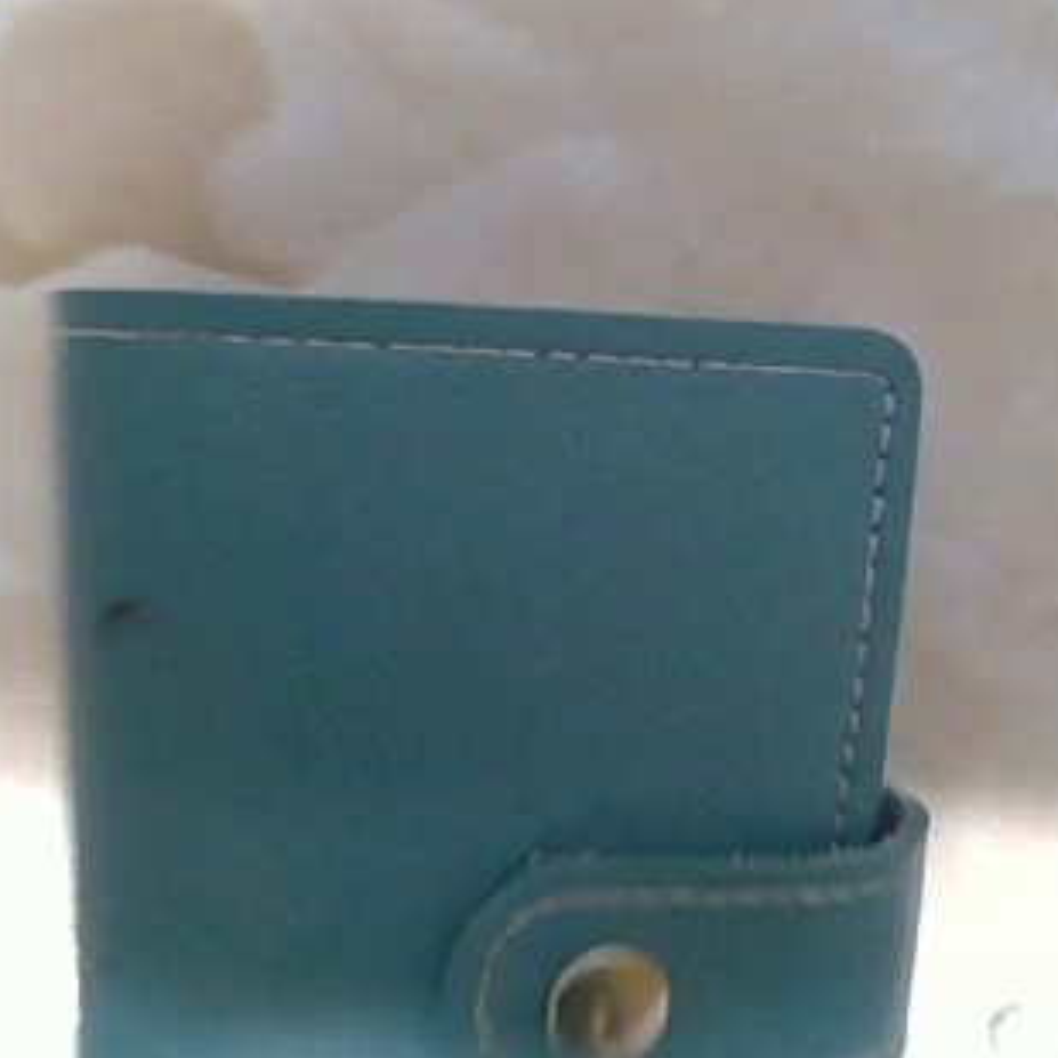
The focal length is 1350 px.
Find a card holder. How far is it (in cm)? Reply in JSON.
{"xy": [501, 850], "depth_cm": 10.6}
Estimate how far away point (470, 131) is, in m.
0.123
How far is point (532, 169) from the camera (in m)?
0.123
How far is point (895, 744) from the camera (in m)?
0.132
